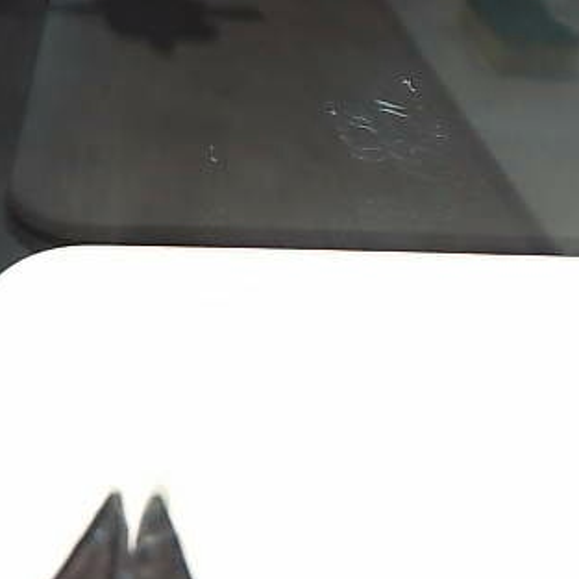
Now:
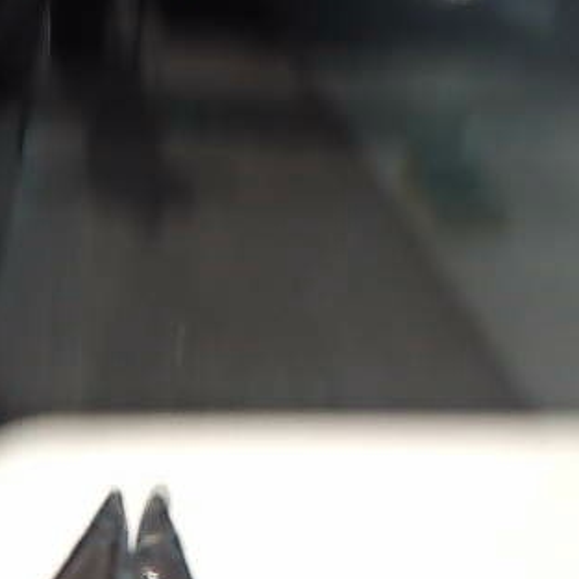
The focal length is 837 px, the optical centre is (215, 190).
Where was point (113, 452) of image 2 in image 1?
[153, 280]
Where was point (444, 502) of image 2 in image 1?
[509, 337]
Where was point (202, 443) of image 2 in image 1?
[247, 274]
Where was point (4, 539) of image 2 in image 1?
[40, 359]
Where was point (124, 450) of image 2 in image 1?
[165, 279]
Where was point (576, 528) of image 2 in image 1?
out of view
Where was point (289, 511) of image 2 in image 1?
[341, 341]
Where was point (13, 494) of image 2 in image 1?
[49, 317]
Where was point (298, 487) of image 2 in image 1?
[351, 319]
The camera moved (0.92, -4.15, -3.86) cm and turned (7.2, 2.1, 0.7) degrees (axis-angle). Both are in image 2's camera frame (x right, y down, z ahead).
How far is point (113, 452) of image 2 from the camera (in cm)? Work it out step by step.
In image 1: (153, 280)
Lens distortion: small
With the camera's turn undone = (153, 280) rotated by (-7.2, -2.1, -0.7) degrees = (122, 390)
Shift in y = 390 − 452 = -62 px
Pixels from centre = 390 − 190 = 200 px
Depth = (focal length × move down − pixels from centre × move ahead) ÷ shift = (837 × (-4.15) − 200 × (-3.86)) ÷ (-62) = (-3473.55 − (-772)) ÷ (-62) = -2701.55 ÷ (-62) = 43.6 cm
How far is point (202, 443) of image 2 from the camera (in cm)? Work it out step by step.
In image 1: (247, 274)
Lens distortion: small
With the camera's turn undone = (247, 274) rotated by (-7.2, -2.1, -0.7) degrees = (218, 382)
Shift in y = 382 − 443 = -61 px
Pixels from centre = 382 − 190 = 192 px
Depth = (focal length × move down − pixels from centre × move ahead) ÷ shift = (837 × (-4.15) − 192 × (-3.86)) ÷ (-61) = (-3473.55 − (-741.12)) ÷ (-61) = -2732.43 ÷ (-61) = 44.8 cm
